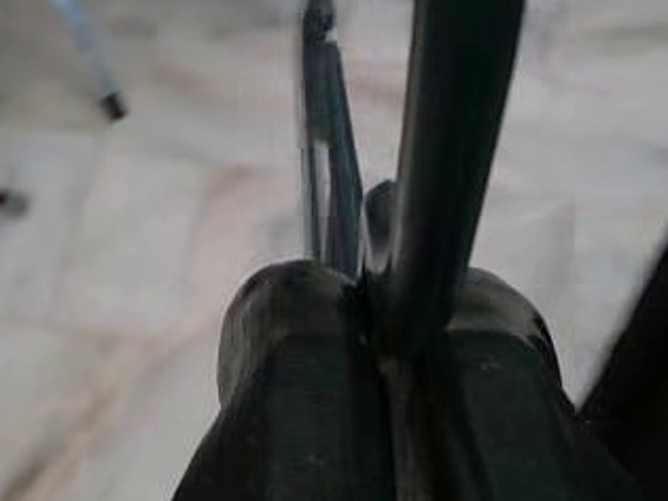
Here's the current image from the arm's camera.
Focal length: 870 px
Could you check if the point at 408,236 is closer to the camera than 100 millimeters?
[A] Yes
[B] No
A
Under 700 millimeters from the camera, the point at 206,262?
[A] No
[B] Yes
A
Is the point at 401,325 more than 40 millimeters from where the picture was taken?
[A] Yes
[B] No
A
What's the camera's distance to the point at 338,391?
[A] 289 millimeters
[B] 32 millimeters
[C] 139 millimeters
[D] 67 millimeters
D
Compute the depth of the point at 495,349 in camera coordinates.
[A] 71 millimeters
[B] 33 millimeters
A
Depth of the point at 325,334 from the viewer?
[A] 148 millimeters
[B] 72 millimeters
B
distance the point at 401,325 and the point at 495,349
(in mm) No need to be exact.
8 millimeters
